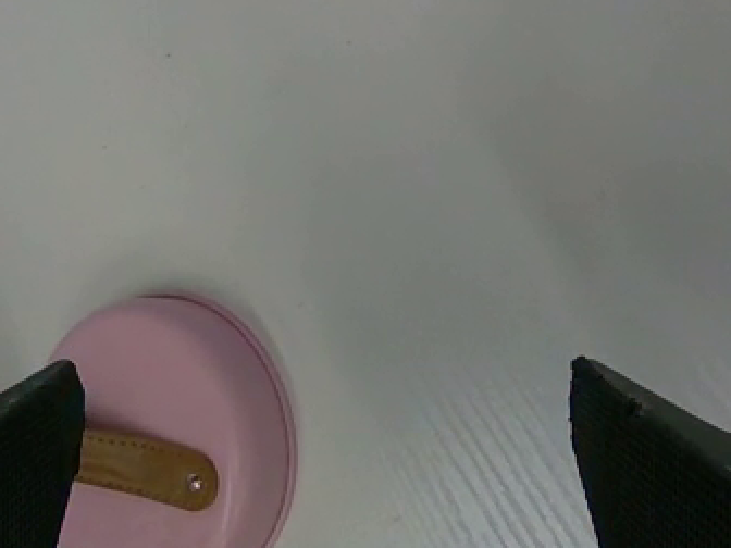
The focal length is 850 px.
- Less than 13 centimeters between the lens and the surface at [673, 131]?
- no
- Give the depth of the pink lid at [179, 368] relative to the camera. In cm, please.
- 27.4 centimeters
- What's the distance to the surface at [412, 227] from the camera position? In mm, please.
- 261 millimeters
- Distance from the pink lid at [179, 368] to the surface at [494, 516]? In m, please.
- 0.108 meters
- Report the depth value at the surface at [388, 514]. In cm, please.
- 26.4 centimeters
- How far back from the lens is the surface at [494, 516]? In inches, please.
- 9.7 inches
